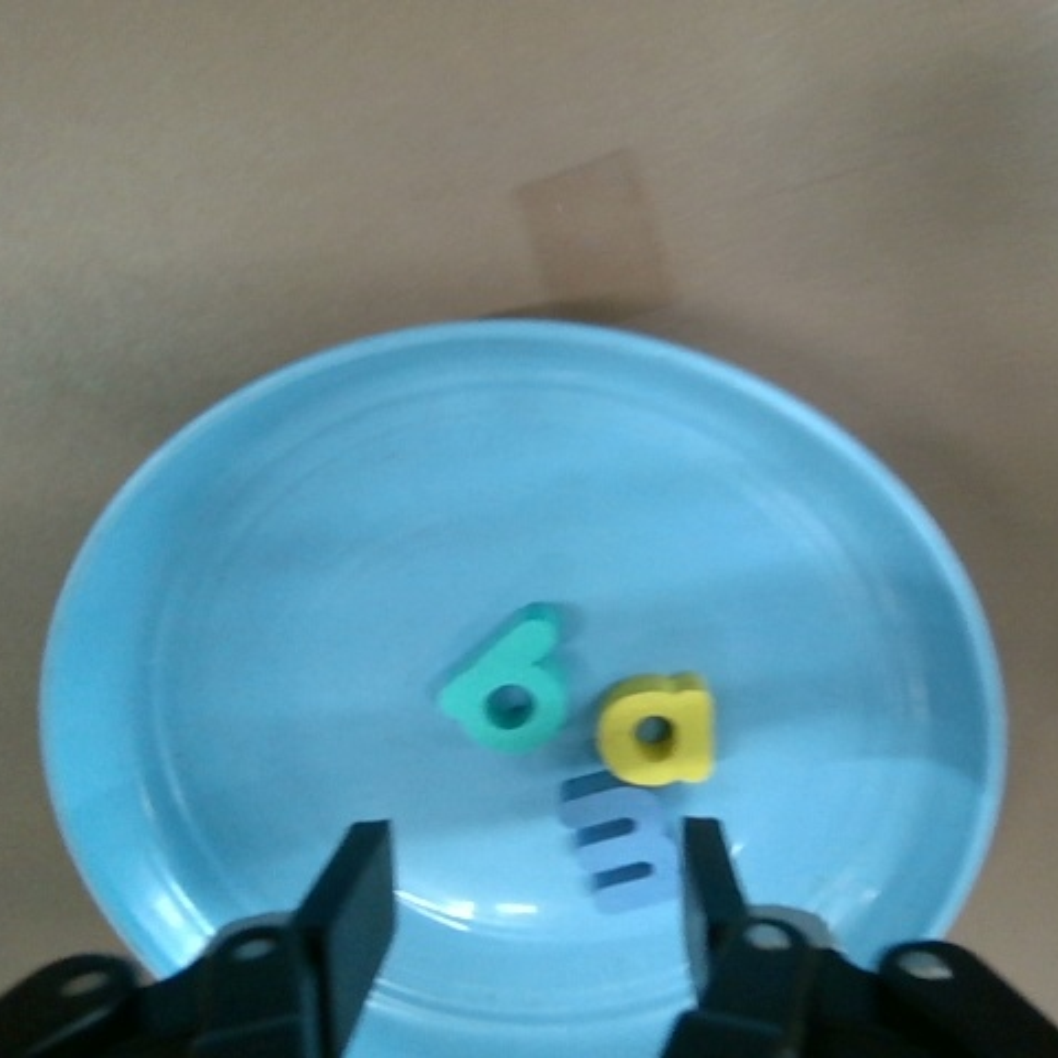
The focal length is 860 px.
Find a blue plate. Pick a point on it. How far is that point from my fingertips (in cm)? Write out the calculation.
Where the fingertips would meet: pixel (537, 861), depth: about 16.4 cm
Blue plate: pixel (278, 594), depth: about 18.2 cm
Forward = object depth - fingertip depth = 18.2 - 16.4 = 1.8 cm
Right of the fingertips: about -5.6 cm
Down from the fingertips: about -5.0 cm
Distance = sqrt(forward^2 + right^2 + down^2) = sqrt(1.8^2 + (-5.6)^2 + (-5.0)^2) = 7.7 cm
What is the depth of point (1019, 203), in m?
0.160
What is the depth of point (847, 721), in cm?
19.1
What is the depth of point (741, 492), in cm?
17.2
